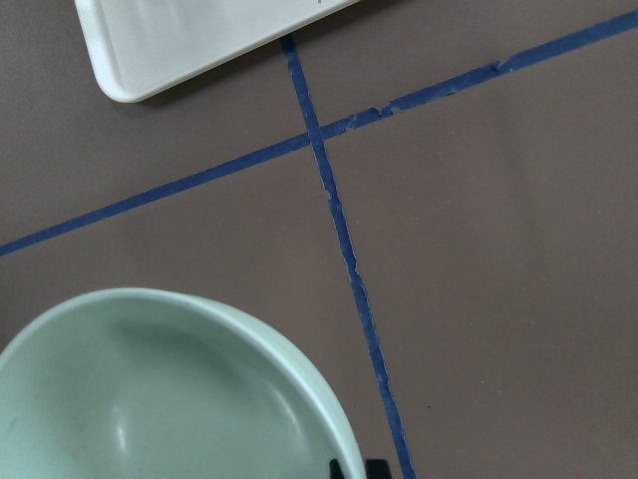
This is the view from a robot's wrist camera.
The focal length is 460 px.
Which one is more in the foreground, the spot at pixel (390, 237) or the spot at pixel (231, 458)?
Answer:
spot at pixel (231, 458)
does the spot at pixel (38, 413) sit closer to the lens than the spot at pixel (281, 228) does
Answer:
yes
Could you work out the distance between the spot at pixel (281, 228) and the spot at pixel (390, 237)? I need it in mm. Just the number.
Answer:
85
